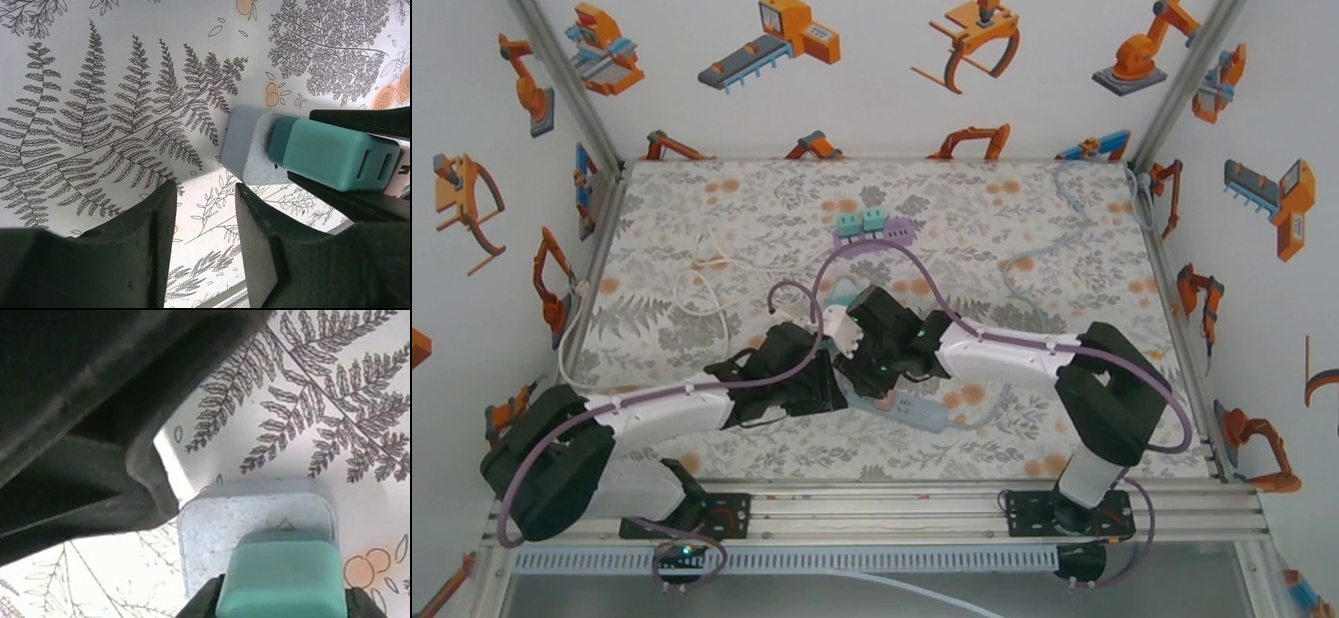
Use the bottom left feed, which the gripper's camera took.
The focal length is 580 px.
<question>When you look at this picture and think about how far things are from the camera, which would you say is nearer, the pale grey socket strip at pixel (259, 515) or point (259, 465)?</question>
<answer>The pale grey socket strip at pixel (259, 515) is the nearer one.</answer>
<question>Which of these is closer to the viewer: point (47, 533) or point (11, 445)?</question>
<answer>Closer: point (11, 445)</answer>
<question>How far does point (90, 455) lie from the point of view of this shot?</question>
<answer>I'd say 11 centimeters.</answer>
